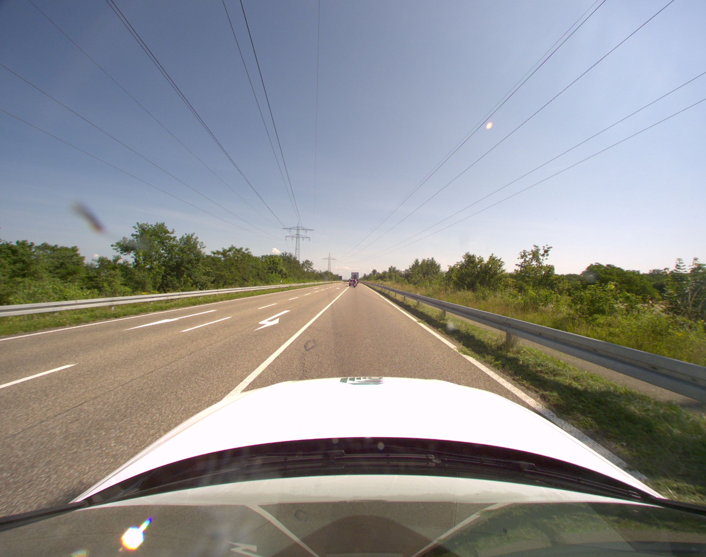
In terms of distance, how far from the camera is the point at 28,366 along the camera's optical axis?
465 cm

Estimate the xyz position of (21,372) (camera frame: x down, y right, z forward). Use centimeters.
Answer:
(156, -556, 437)

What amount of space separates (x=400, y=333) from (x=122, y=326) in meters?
8.90

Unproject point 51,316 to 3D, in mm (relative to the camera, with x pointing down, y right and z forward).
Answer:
(1265, -10029, 8630)

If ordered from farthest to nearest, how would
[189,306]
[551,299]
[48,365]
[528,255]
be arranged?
[528,255]
[189,306]
[551,299]
[48,365]

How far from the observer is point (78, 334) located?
7263 millimetres

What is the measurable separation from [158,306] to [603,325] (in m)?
17.2

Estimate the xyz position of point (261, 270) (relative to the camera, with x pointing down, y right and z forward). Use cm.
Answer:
(-105, -1674, 4564)

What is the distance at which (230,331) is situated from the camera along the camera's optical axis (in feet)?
25.3

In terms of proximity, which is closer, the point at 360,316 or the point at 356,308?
the point at 360,316

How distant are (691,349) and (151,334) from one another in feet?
40.6

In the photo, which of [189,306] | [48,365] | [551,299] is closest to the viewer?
[48,365]

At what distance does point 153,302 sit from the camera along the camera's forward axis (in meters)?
12.8

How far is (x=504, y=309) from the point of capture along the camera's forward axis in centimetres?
1166

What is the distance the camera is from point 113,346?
19.8 ft

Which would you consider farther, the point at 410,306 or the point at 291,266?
the point at 291,266

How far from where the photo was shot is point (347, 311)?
12.7m

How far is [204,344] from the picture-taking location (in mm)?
6099

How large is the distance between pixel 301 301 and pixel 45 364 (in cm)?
1387

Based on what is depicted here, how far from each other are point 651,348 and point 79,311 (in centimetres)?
1726

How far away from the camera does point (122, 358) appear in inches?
200

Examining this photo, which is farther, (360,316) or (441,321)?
(360,316)

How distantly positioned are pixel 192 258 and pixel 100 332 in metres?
23.4
